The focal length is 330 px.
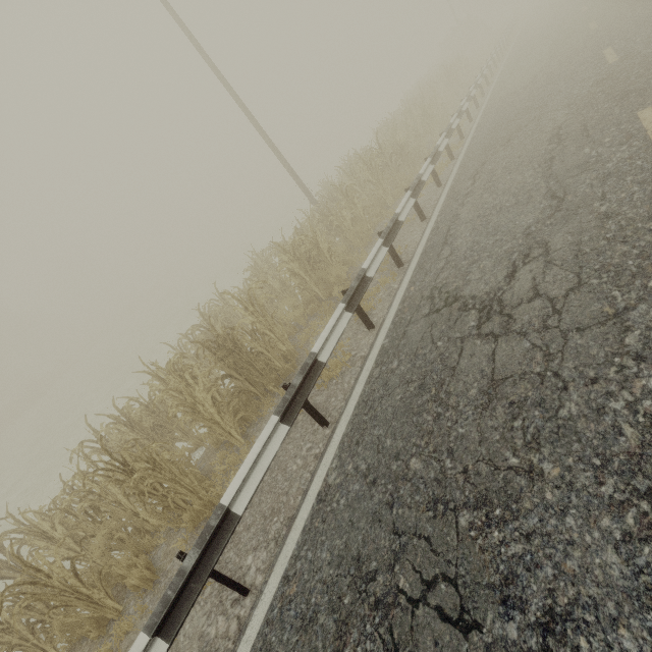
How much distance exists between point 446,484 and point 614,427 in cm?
130

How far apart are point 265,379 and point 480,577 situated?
466 centimetres

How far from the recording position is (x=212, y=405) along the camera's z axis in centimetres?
523

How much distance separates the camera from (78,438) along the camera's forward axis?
617 inches

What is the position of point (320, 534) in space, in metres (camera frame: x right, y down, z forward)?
(-0.06, 2.06, 3.22)

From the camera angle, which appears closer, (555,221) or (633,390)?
(633,390)

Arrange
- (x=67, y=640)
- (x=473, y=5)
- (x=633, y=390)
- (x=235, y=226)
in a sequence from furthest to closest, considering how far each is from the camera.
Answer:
1. (x=235, y=226)
2. (x=473, y=5)
3. (x=67, y=640)
4. (x=633, y=390)

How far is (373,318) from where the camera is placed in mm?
6082

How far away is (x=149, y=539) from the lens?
4.90 meters

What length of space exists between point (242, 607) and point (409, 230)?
26.0ft

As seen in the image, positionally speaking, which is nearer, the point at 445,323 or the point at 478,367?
the point at 478,367

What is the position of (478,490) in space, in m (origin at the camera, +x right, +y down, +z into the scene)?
(1.21, 1.31, 2.59)

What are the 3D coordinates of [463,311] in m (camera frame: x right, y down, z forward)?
(1.84, -0.20, 4.37)

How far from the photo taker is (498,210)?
584 centimetres

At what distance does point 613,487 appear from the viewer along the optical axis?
211 cm

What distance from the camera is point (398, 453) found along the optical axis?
131 inches

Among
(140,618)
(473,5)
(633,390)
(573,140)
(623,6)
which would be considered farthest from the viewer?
(473,5)

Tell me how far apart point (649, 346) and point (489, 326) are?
1.42 meters

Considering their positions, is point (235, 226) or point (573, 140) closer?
point (573, 140)

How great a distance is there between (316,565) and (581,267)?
4160mm

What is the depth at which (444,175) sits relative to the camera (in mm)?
9906
